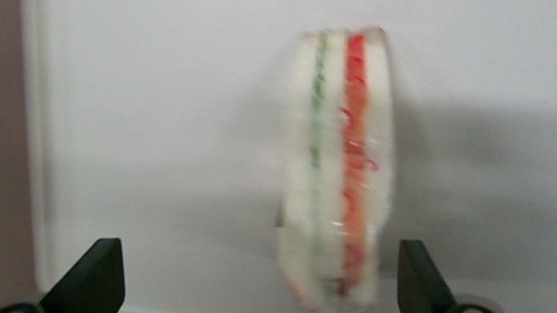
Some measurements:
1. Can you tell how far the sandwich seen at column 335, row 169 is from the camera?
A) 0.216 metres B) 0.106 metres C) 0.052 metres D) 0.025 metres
A
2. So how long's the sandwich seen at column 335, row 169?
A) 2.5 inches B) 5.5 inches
B
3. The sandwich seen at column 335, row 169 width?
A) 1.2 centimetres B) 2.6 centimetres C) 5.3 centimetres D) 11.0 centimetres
C
